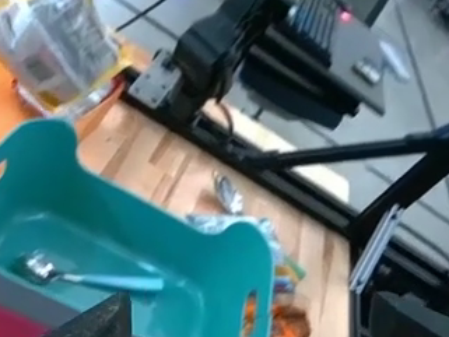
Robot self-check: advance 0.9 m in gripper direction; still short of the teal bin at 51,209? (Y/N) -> N
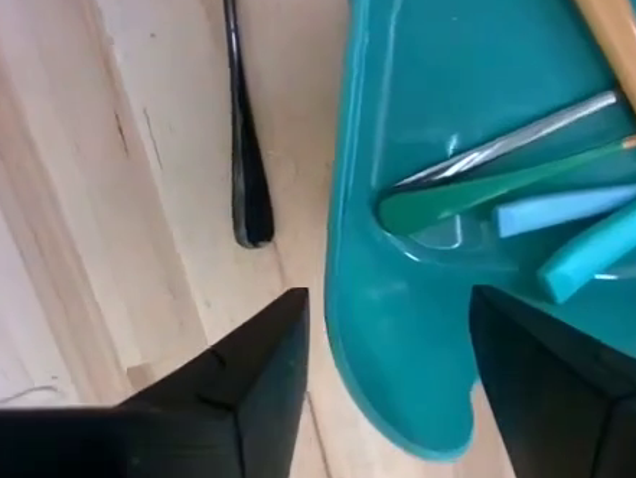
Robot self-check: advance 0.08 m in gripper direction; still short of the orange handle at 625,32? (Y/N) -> Y
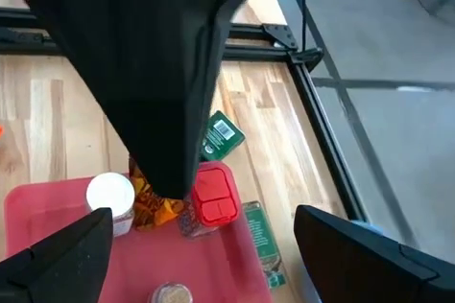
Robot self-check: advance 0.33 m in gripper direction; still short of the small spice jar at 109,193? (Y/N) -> N
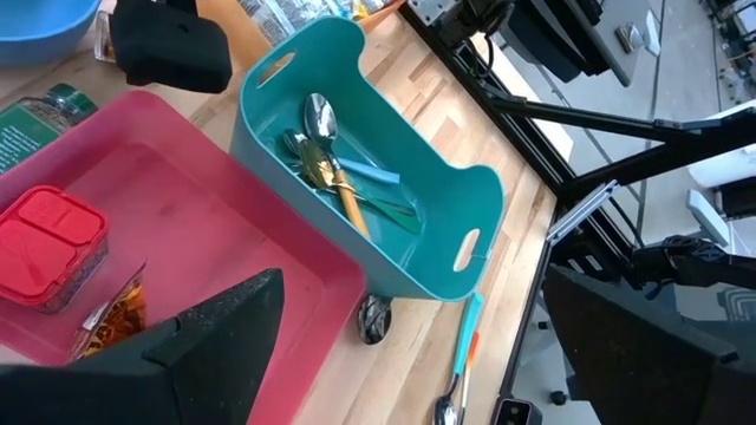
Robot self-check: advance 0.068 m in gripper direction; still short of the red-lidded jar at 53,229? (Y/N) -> Y
